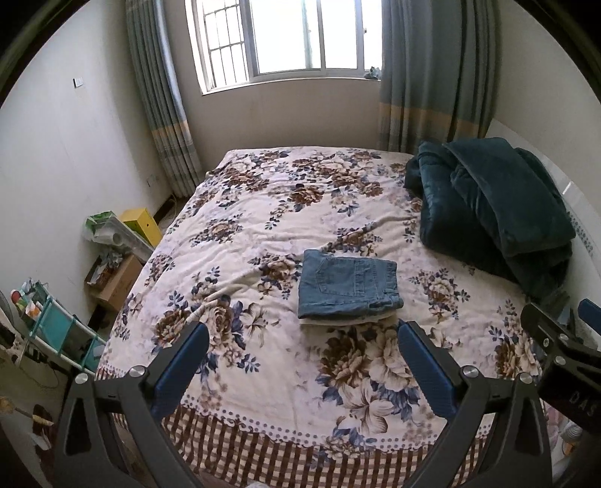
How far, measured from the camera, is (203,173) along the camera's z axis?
77.13 inches

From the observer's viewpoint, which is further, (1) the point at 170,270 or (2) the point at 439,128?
(2) the point at 439,128

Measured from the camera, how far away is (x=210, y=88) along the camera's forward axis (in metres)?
1.48

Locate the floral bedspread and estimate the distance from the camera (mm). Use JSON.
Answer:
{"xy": [262, 225], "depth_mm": 952}

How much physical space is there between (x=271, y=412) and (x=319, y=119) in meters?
1.75

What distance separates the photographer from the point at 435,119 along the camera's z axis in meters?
1.23

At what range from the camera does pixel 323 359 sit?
1.879 ft

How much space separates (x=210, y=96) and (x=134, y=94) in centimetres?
73.7

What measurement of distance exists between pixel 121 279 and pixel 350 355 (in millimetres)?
1447

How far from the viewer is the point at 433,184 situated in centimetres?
81.6

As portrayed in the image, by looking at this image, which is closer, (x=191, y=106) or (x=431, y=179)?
(x=431, y=179)

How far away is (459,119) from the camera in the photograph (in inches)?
44.32

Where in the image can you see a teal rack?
[56,330]

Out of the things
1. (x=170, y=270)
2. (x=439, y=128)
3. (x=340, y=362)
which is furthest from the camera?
(x=439, y=128)

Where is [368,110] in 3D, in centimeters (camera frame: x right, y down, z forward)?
(47.9, -103.6, 137.4)

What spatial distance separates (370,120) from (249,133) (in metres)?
0.97

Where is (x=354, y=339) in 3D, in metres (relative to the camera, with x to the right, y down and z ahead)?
(0.149, 0.238, 0.606)

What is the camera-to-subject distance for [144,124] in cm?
146.8

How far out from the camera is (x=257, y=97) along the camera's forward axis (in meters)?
1.44
